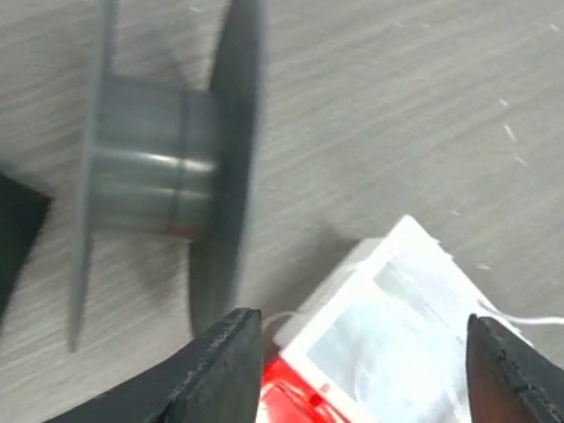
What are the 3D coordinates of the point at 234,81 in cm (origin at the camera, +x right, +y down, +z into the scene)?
(-2.1, -6.1, 31.6)

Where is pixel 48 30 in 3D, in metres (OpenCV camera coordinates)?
(-0.145, -0.114, 0.437)

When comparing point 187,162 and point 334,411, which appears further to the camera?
point 334,411

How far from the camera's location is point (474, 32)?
516 mm

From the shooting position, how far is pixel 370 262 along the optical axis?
0.400m

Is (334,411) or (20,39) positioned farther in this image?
(20,39)

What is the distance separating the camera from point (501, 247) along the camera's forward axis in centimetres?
51.2

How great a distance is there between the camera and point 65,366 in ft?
1.402

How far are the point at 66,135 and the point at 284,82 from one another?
150 millimetres

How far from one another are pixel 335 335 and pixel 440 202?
0.439ft

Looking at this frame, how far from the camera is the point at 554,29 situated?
0.537 m

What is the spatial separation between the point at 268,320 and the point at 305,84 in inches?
6.80

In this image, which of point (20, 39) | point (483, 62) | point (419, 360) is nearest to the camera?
point (20, 39)

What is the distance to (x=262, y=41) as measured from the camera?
0.277 metres

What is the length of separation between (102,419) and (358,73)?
0.432 meters

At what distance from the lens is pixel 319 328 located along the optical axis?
38.8 centimetres

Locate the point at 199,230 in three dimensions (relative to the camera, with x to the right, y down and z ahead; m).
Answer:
(-0.040, 0.010, 0.333)

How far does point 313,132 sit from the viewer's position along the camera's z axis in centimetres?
47.7

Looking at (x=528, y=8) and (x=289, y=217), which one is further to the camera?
(x=528, y=8)

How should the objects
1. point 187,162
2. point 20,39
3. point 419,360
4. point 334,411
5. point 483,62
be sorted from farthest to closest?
point 483,62, point 419,360, point 20,39, point 334,411, point 187,162

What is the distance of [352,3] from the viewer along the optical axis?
0.491m

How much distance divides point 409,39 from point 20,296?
0.330 meters

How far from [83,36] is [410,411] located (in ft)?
1.145
